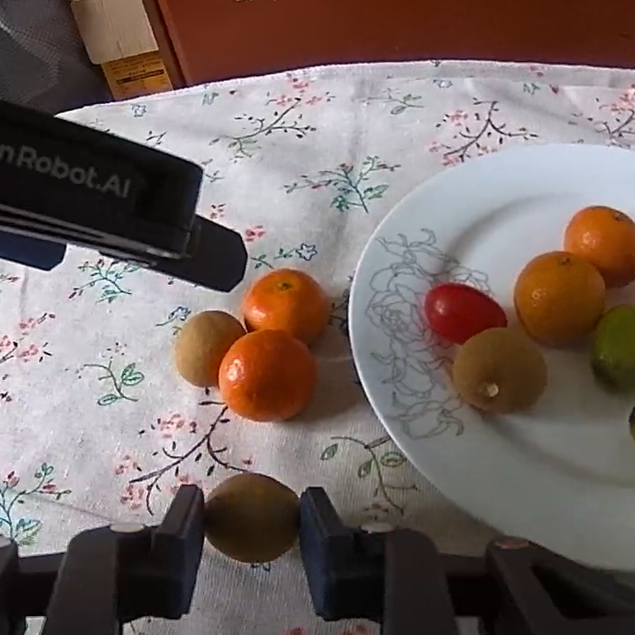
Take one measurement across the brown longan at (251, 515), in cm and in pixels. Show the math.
True span ≈ 2.2 cm
Endpoints: (251, 472), (251, 564)
Apparent span = 564 - 472 = 92 px
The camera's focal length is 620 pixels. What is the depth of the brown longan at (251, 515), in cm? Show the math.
Distance = focal length · true span / apparent span = 620 · 2.2 / 92 = 14.8 cm
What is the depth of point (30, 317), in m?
0.294
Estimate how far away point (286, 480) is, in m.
0.205
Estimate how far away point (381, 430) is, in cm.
20.5
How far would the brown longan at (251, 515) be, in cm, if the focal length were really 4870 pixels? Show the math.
Distance = focal length · true span / apparent span = 4870 · 2.2 / 92 = 116.5 cm
